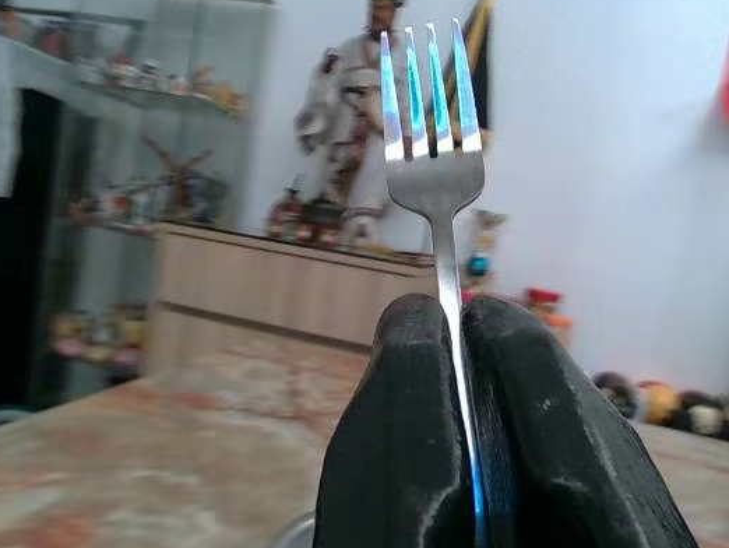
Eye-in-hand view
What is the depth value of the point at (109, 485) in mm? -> 415 millimetres
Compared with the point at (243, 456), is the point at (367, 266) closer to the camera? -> no
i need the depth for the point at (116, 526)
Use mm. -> 368 millimetres
